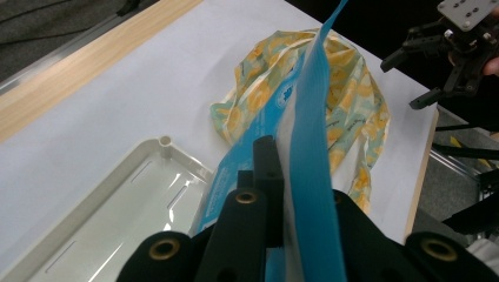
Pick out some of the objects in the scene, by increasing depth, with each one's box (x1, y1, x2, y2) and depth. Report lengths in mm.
1. white plastic tray: [4, 136, 212, 282], 319 mm
2. yellow patterned plastic bag: [211, 31, 390, 213], 356 mm

